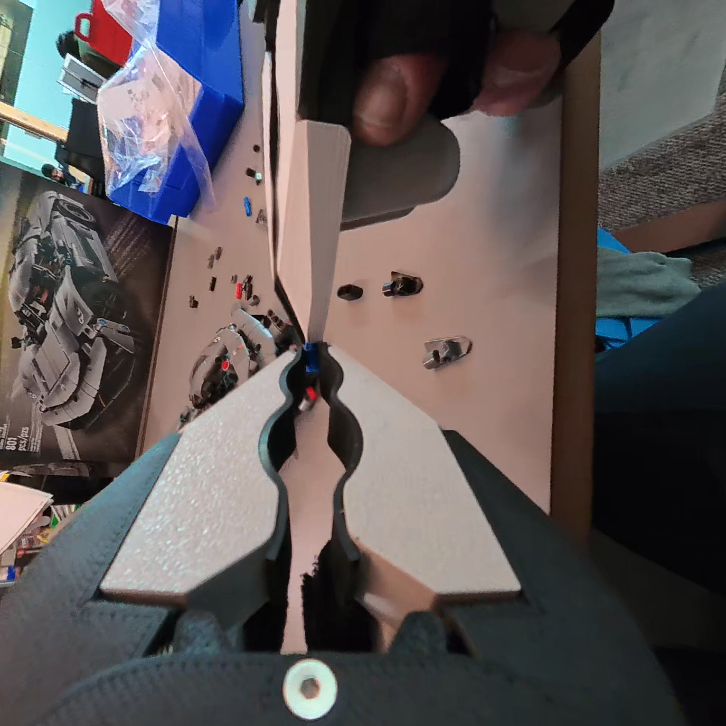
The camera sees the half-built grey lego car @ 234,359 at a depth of 27.5 cm.
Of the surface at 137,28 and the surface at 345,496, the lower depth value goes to the surface at 345,496.
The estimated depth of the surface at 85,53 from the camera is 273.0 cm.
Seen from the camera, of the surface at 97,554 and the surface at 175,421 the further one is the surface at 175,421.
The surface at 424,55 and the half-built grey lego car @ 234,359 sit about 20.1 cm from each other.
